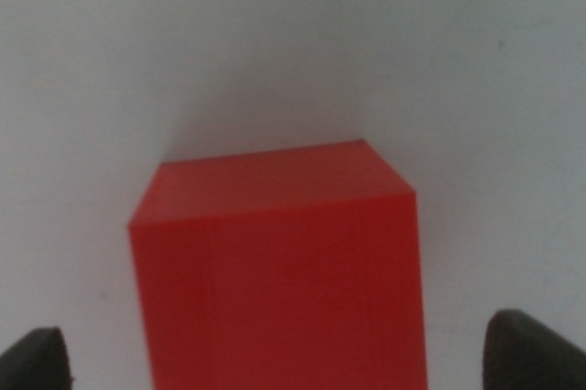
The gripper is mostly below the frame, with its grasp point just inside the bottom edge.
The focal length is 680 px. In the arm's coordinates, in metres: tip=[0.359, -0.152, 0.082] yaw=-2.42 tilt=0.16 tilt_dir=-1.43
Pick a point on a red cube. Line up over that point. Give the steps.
Red cube: pixel (280, 301)
Going straight down, the gripper lands at: (281, 362)
Gap right in the image ≈ -0.001 m
Gap up in the image ≈ 0.011 m
Image right, in the arm's axes = (cos(yaw), sin(yaw)) = (cos(-2.42), sin(-2.42)) = (-0.751, -0.661)
Image up, in the arm's axes = (-sin(yaw), cos(yaw)) = (0.661, -0.751)
Move = gap right × image right + gap up × image up = -0.001 × (-0.751, -0.661) + 0.011 × (0.661, -0.751) = (0.008, -0.008) m
Target = tip + move = (0.359, -0.152) + (0.008, -0.008) = (0.367, -0.160) m
Length of the move = √(0.008² + (-0.008)²) = 0.011 m
Already lined up (within 0.02 m)? 0.011 < 0.02, so yes
